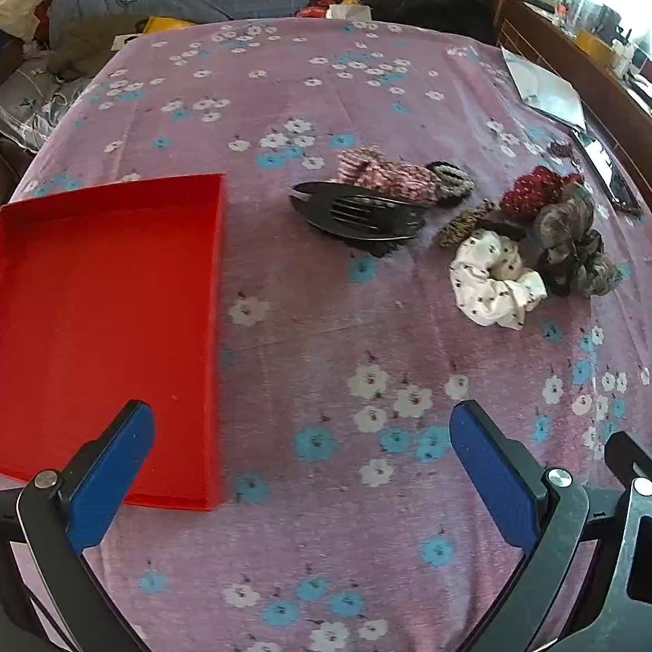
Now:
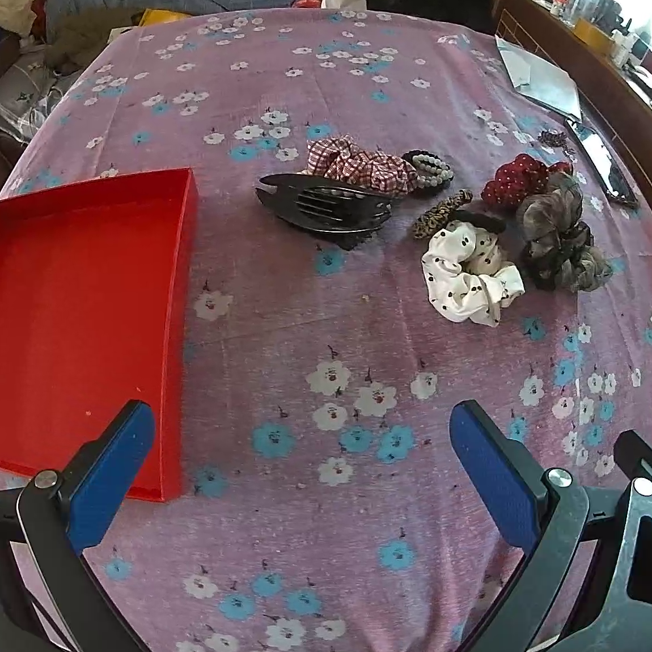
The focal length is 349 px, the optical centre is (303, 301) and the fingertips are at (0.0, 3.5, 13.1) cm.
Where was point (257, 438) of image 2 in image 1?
[299, 443]
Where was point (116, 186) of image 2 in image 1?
[141, 190]
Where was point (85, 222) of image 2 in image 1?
[108, 226]
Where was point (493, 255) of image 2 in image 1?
[516, 262]
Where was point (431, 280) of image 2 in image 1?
[458, 286]
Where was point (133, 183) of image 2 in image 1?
[160, 188]
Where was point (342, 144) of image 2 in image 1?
[371, 154]
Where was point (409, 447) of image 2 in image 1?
[445, 446]
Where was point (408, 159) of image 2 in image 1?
[431, 169]
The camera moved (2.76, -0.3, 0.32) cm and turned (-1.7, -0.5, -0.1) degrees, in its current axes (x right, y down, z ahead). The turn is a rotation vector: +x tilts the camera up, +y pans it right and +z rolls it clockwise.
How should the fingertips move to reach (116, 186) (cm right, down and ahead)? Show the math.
In image 1: (141, 190)
Lens distortion: too large to triangulate
Depth by eye ≈ 25.4 cm
Right of the camera ≈ -15.9 cm
Down from the camera ≈ -9.8 cm
Offset = (right, down, depth) - fingertips = (-15.9, -9.8, 25.4) - (0.0, 3.5, 13.1) = (-15.9, -13.3, 12.3) cm
Is that point where the fingertips would close? no
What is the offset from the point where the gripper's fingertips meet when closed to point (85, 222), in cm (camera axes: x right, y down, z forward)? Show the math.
In image 1: (108, 226)
Lens distortion: too large to triangulate
Depth by eye ≈ 26.2 cm
Right of the camera ≈ -19.5 cm
Down from the camera ≈ -7.1 cm
Offset = (right, down, depth) - fingertips = (-19.5, -7.1, 26.2) - (0.0, 3.5, 13.1) = (-19.5, -10.6, 13.1) cm
Is that point where the fingertips would close? no
